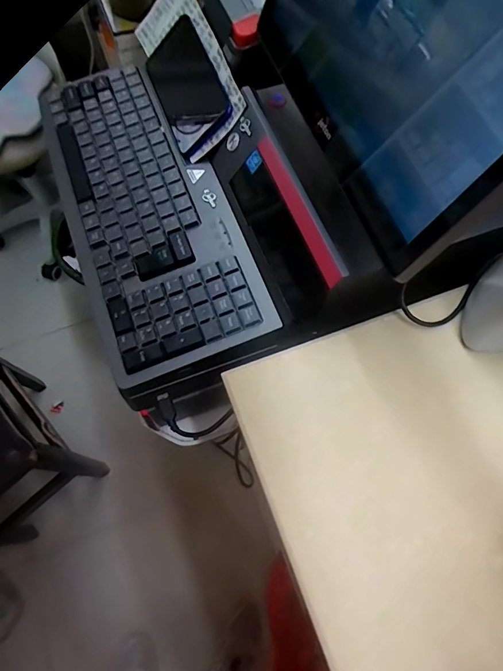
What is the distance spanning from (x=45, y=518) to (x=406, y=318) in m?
1.085

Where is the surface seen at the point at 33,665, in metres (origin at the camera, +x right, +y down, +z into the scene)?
(-0.517, 0.782, 0.976)

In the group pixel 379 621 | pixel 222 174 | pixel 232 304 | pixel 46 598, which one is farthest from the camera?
pixel 46 598

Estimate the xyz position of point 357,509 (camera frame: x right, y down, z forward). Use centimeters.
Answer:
(8.2, 13.5, 32.0)

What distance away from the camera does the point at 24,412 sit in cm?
104.0

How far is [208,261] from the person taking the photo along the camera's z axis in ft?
1.307

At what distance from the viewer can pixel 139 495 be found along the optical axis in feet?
3.629

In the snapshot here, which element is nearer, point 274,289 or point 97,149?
point 274,289

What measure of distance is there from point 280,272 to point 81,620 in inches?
43.16

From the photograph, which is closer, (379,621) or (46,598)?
(379,621)

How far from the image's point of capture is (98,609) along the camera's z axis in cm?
103.6

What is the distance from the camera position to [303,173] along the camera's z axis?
37.7 centimetres

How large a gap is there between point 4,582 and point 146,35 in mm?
1202

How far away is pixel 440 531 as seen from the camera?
31.4 cm

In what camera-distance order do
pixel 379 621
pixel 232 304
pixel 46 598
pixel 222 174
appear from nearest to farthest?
pixel 379 621, pixel 232 304, pixel 222 174, pixel 46 598

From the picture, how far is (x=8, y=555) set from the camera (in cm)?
103.0

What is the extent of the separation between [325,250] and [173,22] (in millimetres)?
353

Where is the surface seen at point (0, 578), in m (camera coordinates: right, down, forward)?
(-0.622, 0.602, 1.019)

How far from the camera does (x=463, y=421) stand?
343 mm

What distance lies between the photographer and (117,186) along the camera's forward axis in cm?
43.6

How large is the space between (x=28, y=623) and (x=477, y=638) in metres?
1.117

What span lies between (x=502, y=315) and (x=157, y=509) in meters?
1.019

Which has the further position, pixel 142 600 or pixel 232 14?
pixel 142 600
